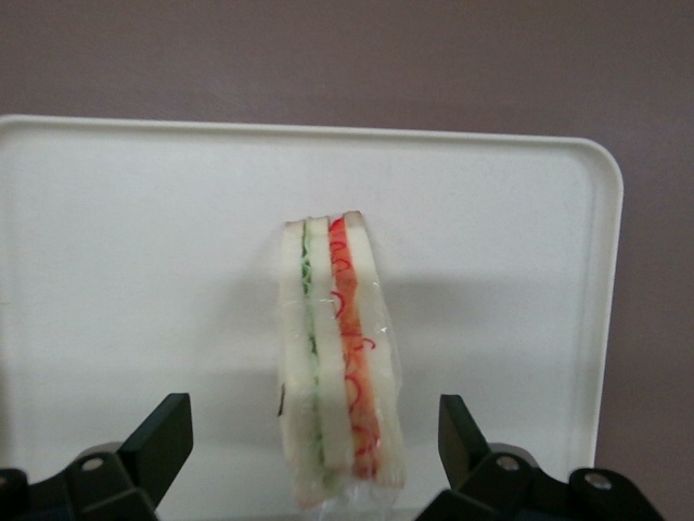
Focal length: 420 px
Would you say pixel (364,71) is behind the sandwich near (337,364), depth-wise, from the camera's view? Yes
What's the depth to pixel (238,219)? Estimated at 25 centimetres.
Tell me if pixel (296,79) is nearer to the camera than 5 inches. No
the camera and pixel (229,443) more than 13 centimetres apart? Yes
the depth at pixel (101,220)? Estimated at 24 centimetres.
